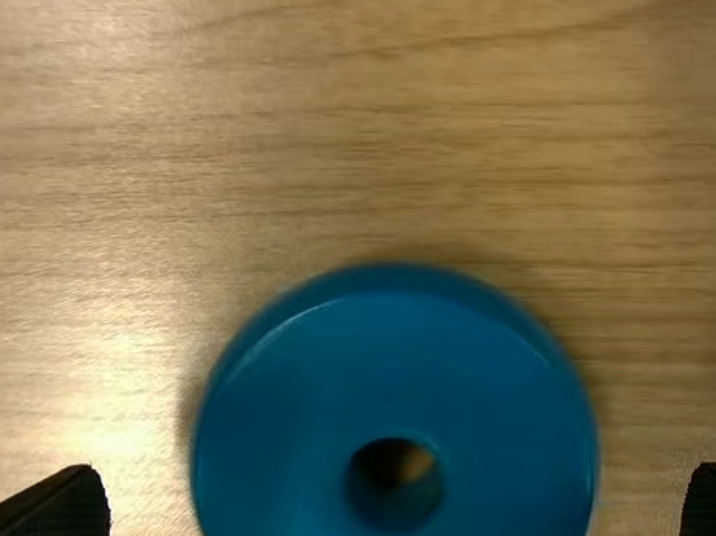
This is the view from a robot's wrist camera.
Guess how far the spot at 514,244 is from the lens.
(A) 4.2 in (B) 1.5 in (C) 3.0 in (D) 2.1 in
(A) 4.2 in

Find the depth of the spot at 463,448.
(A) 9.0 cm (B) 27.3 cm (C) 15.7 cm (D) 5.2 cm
(A) 9.0 cm

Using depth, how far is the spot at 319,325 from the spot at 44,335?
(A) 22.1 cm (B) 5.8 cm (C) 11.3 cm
(B) 5.8 cm

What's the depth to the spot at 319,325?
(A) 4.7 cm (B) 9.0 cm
(B) 9.0 cm

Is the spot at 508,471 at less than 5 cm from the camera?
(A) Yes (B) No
(B) No

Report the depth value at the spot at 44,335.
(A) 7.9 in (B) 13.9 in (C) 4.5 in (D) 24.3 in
(C) 4.5 in

